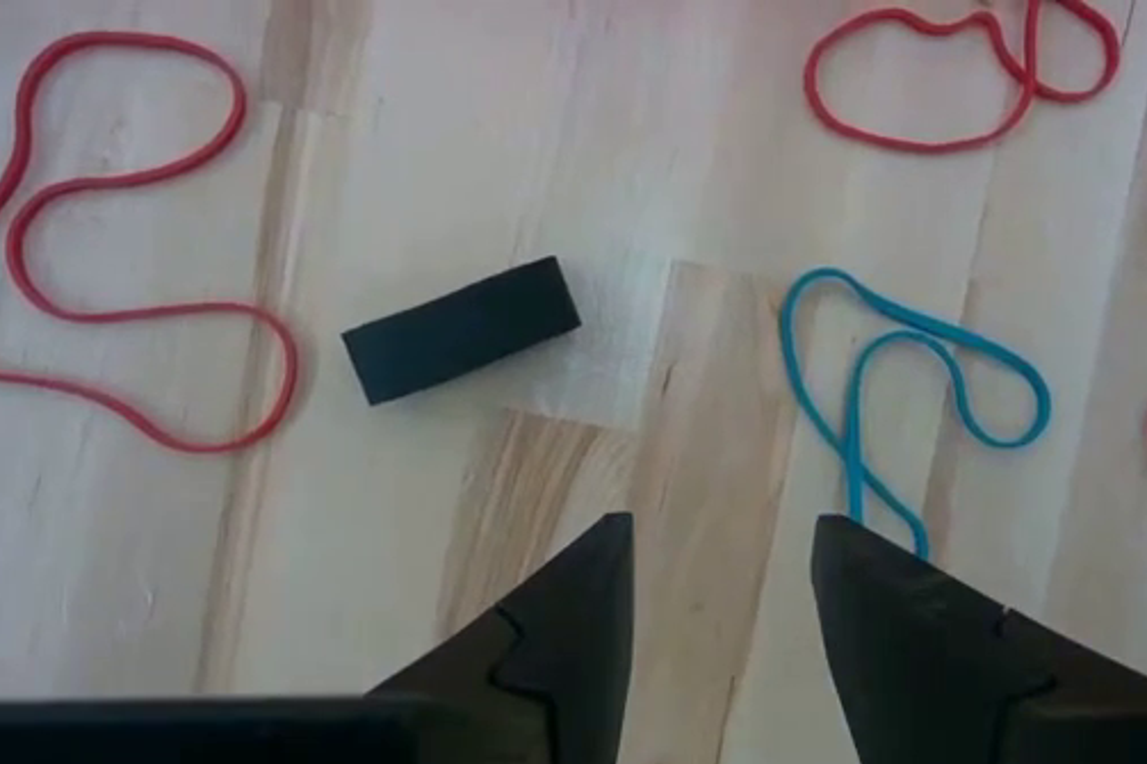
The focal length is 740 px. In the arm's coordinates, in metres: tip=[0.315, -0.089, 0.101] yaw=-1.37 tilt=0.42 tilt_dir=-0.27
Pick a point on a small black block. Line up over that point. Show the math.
Small black block: pixel (422, 345)
Spot straight below the gripper: (629, 496)
Gap right in the image ≈ -0.052 m
Gap up in the image ≈ 0.038 m
Image right, in the arm's axes = (cos(yaw), sin(yaw)) = (cos(-1.37), sin(-1.37)) = (0.199, -0.980)
Image up, in the arm's axes = (-sin(yaw), cos(yaw)) = (0.980, 0.199)
Move = gap right × image right + gap up × image up = -0.052 × (0.199, -0.980) + 0.038 × (0.980, 0.199) = (0.027, 0.059) m
Goal = tip + move = (0.315, -0.089) + (0.027, 0.059) = (0.342, -0.030) m
Distance to move = √(0.027² + 0.059²) = 0.065 m
Lined up before moving (within 0.02 m)? 0.065 ≥ 0.02, so no
